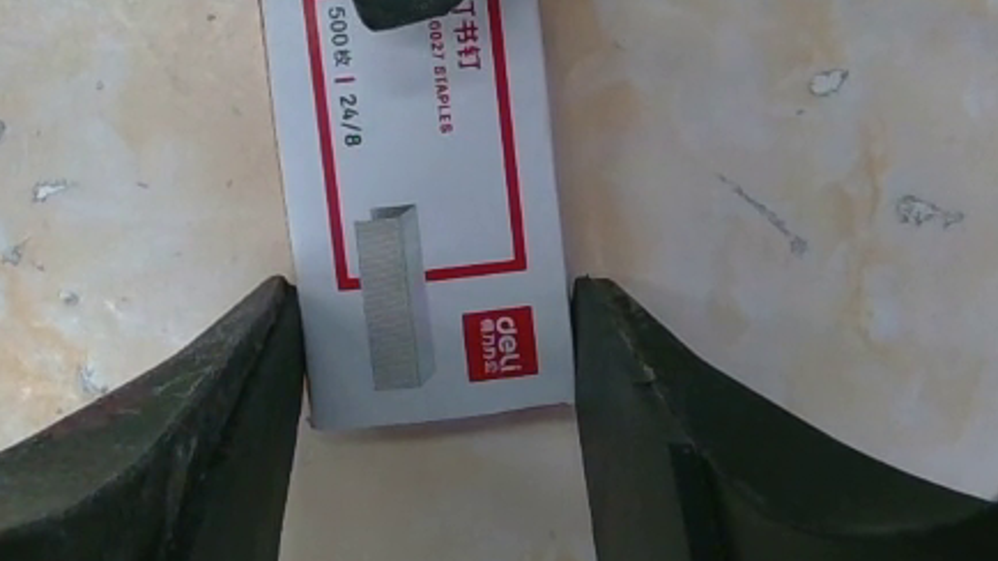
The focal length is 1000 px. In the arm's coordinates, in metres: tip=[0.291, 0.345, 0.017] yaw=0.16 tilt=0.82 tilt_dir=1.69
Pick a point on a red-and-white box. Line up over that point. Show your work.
Red-and-white box: pixel (410, 106)
Going straight down, the gripper lands at: (443, 302)
Gap right in the picture ≈ -0.004 m
Gap up in the picture ≈ 0.029 m
Picture right, in the arm's axes = (cos(yaw), sin(yaw)) = (cos(0.16), sin(0.16)) = (0.987, 0.159)
Picture up, in the arm's axes = (-sin(yaw), cos(yaw)) = (-0.159, 0.987)
Move = gap right · picture right + gap up · picture up = -0.004 · (0.987, 0.159) + 0.029 · (-0.159, 0.987) = (-0.009, 0.028) m
Target = tip + move = (0.291, 0.345) + (-0.009, 0.028) = (0.282, 0.373) m
Distance to move = √((-0.009)² + 0.028²) = 0.029 m
Lined up already (within 0.02 m)? 0.029 ≥ 0.02, so no
